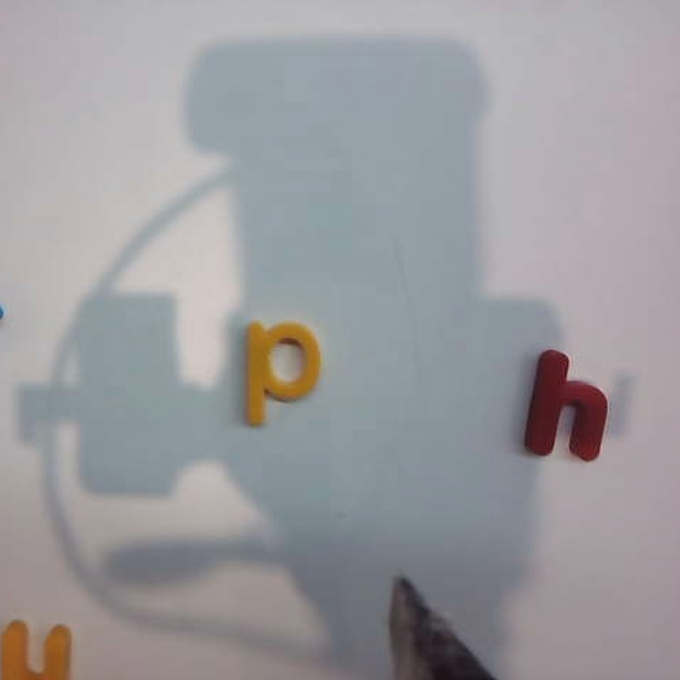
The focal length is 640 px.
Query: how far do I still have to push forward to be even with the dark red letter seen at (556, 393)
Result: 0.096 m.
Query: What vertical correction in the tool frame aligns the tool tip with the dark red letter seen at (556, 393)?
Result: 0.033 m down.
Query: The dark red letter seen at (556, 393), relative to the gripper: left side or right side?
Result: Right.
